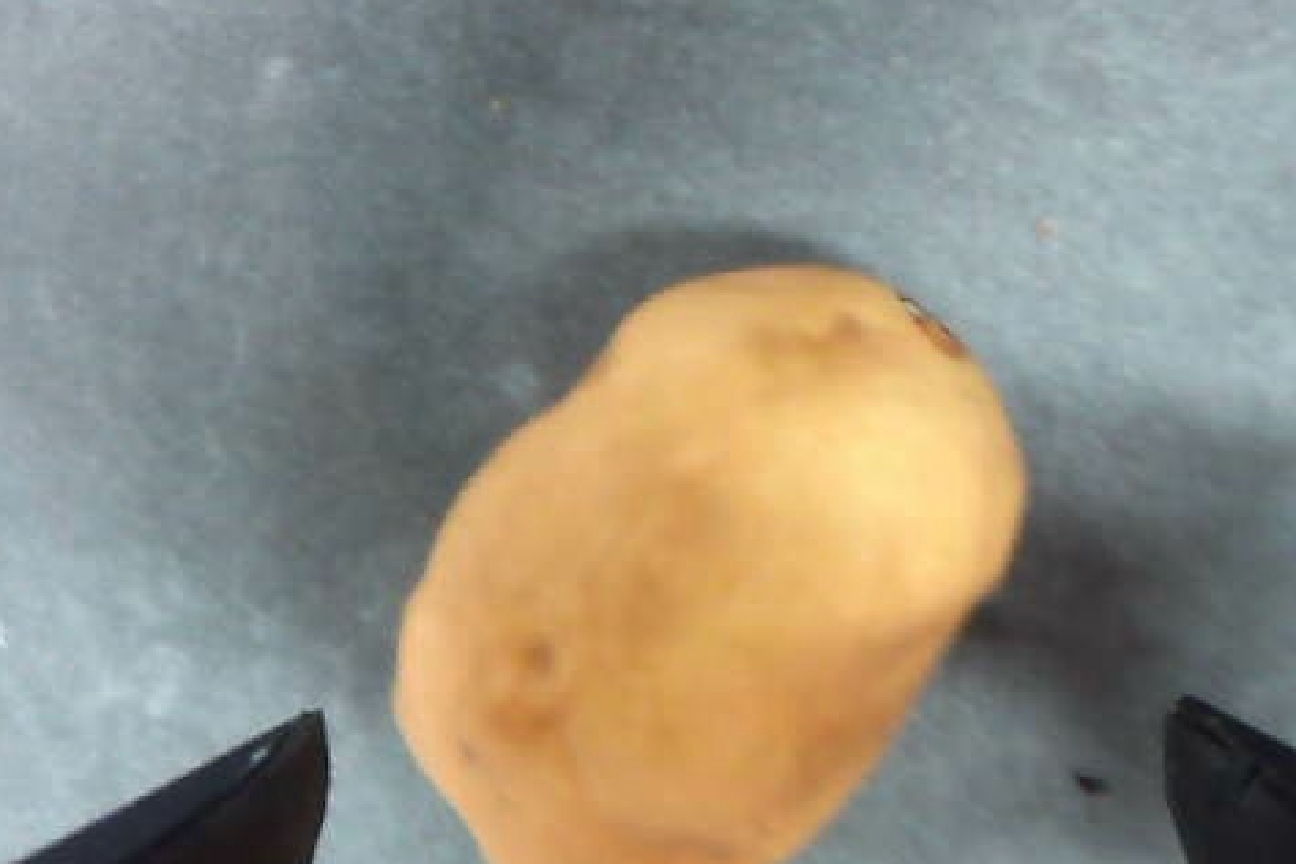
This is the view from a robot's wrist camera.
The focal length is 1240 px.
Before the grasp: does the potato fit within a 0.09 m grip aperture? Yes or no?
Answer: yes
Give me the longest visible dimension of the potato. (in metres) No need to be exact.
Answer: around 0.09 m
